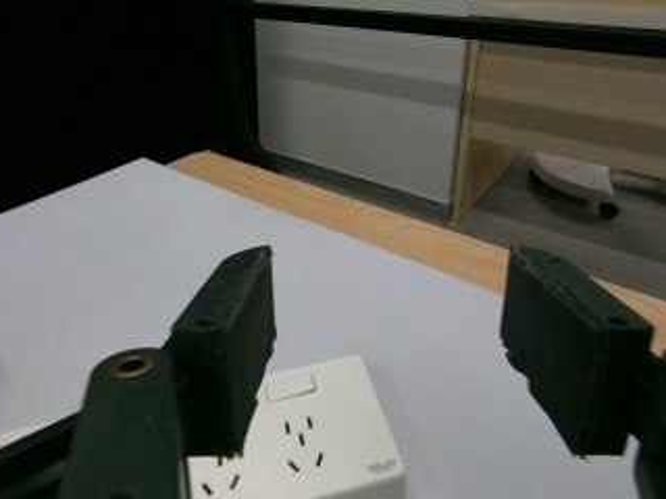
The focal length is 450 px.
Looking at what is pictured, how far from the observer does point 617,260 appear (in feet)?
4.590

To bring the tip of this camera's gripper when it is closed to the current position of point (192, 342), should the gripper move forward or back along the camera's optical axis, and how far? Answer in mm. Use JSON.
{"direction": "back", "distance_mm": 42}

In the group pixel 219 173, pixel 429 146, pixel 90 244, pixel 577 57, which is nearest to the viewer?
pixel 90 244

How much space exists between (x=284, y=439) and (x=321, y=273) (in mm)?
180

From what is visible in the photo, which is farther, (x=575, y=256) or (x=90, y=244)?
(x=575, y=256)

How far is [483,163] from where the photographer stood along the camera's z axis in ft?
5.344

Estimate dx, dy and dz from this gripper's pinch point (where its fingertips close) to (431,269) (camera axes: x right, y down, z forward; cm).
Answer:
(7.6, 1.1, 29.2)

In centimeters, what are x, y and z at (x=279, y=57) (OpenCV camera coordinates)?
(-19.7, -72.2, 170.0)

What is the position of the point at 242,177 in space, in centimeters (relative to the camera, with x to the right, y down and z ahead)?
(-12.2, -9.7, 61.9)

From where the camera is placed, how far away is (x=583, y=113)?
3.961 feet

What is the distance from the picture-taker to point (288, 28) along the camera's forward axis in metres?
1.622

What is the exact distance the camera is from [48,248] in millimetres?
461

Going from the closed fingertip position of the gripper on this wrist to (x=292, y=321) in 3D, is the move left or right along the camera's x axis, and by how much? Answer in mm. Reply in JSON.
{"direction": "left", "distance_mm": 45}

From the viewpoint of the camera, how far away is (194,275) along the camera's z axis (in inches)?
16.27

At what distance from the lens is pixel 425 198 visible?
1615 mm

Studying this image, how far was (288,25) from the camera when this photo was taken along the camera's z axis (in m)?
1.619

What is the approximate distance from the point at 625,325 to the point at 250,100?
153.7 centimetres

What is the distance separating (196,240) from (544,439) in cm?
35.0

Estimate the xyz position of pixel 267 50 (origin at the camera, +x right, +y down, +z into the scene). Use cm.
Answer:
(-24.7, -75.4, 172.1)

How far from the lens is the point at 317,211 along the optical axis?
0.535 meters

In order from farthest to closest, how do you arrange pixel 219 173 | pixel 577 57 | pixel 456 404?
pixel 577 57 → pixel 219 173 → pixel 456 404

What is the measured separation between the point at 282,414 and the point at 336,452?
3.9cm

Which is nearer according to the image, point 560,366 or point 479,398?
point 560,366

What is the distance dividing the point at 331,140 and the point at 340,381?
1.540m

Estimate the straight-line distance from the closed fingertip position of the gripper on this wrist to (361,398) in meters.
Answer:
0.175

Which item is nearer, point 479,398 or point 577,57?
point 479,398

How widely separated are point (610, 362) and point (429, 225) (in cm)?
44.0
